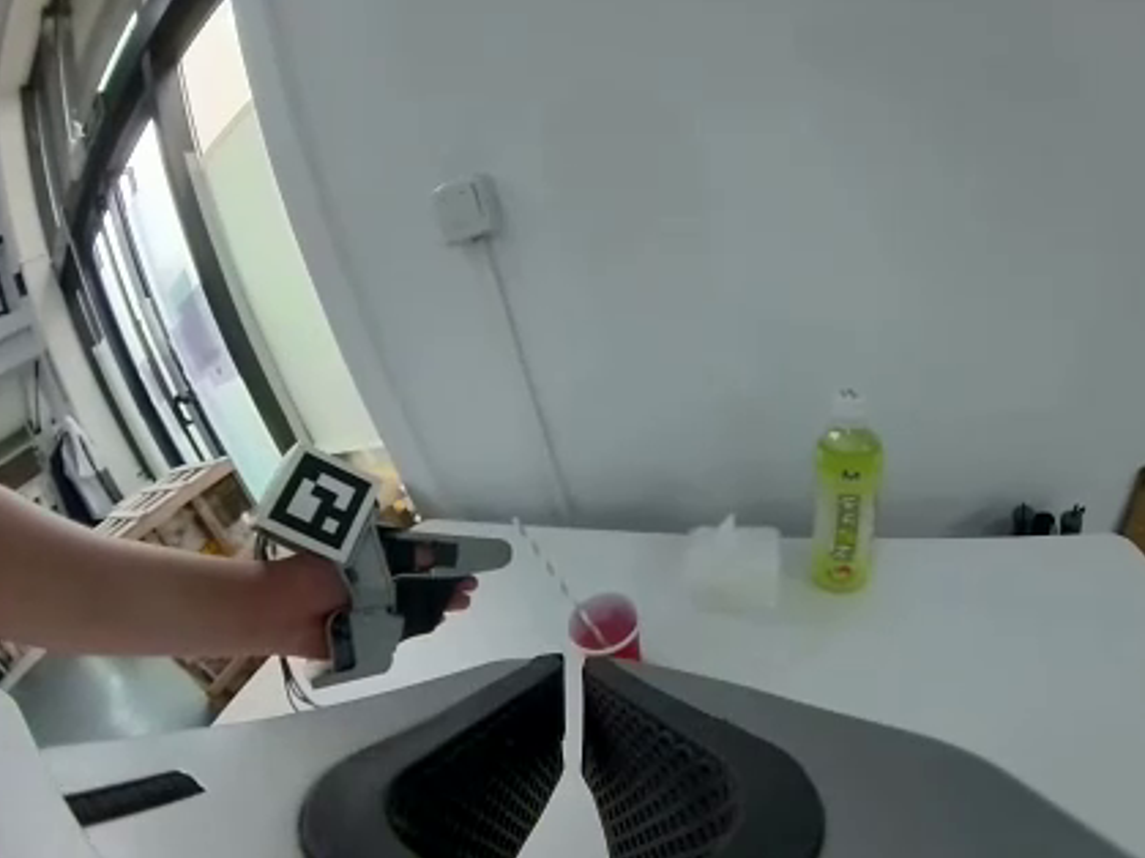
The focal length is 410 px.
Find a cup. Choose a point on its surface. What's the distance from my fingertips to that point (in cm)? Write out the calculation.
Where the fingertips would meet: pixel (548, 651), depth ≈ 10.7 cm
Cup: pixel (605, 624), depth ≈ 38.6 cm
Ahead = object depth - fingertip depth = 38.6 - 10.7 = 27.9 cm
Right of the fingertips ≈ 3.7 cm
Down from the fingertips ≈ 11.0 cm
Distance = √(ahead² + right² + down²) = √(27.9² + 3.7² + 11.0²) = 30.2 cm
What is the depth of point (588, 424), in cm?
65.4
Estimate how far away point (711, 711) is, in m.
0.070
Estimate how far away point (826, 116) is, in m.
0.344
